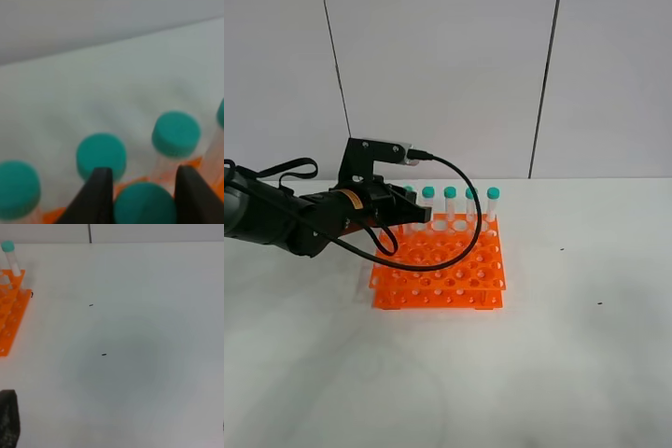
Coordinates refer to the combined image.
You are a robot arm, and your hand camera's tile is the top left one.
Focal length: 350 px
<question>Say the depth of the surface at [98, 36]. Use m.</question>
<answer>about 0.357m</answer>
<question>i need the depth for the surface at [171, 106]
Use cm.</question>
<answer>about 30.8cm</answer>
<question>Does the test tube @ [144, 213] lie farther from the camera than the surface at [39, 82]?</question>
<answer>no</answer>
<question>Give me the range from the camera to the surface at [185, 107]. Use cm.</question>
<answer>about 30.7cm</answer>
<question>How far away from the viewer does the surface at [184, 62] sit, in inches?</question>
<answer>about 13.6in</answer>
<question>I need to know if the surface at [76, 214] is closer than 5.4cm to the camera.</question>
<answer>no</answer>
